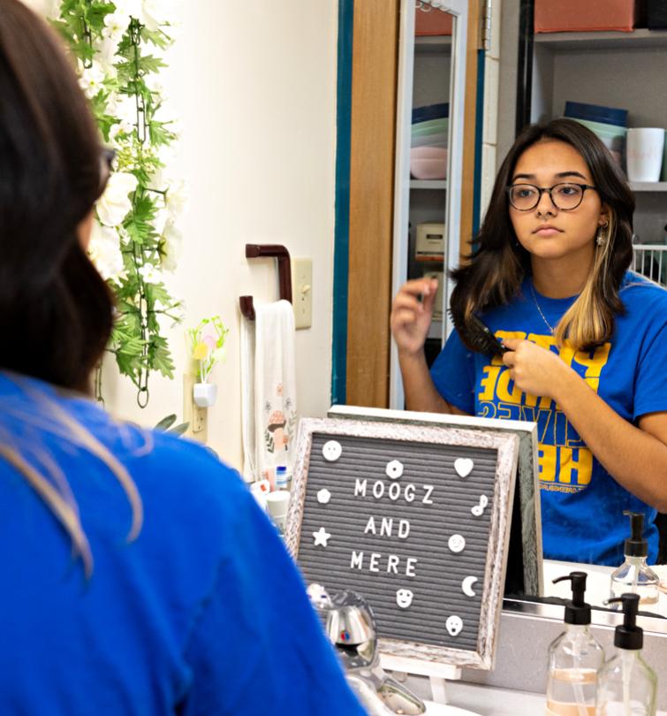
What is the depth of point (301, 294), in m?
1.477
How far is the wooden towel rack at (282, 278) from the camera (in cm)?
145.1
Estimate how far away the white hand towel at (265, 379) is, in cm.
141.9
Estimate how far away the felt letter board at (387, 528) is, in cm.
98.2
